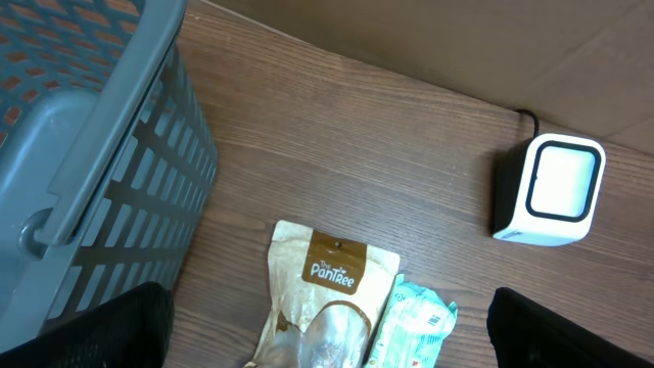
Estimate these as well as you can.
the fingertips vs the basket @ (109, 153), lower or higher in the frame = lower
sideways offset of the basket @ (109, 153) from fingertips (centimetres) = left 9
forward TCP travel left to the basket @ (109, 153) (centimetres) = 6
